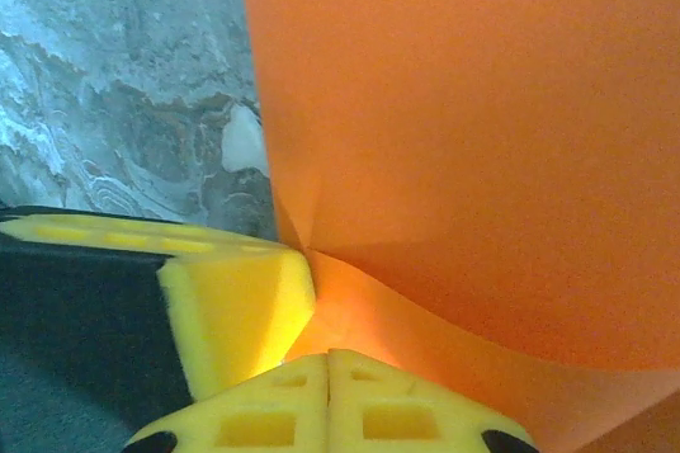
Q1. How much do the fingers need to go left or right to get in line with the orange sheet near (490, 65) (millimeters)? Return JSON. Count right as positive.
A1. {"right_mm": 25}

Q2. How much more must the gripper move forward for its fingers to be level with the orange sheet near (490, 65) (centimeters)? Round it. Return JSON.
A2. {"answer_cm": 1}

